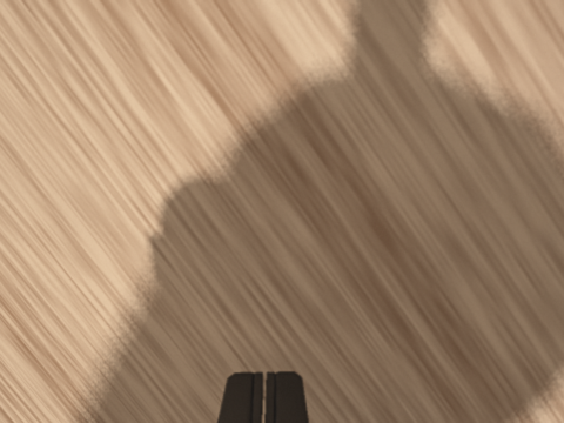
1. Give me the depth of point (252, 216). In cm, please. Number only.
12.8
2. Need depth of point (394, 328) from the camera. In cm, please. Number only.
12.7
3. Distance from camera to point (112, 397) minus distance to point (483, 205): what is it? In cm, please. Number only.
6.3
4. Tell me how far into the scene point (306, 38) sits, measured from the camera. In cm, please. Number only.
10.8
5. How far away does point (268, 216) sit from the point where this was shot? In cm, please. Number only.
12.7
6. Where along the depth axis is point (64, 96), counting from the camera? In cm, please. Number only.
13.3
